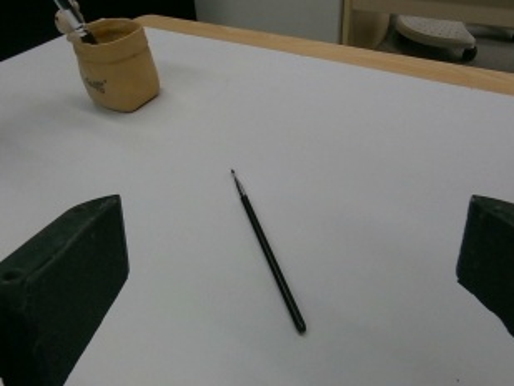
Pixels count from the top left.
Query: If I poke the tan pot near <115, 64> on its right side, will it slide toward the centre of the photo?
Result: no
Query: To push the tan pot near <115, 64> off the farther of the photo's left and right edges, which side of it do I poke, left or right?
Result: left
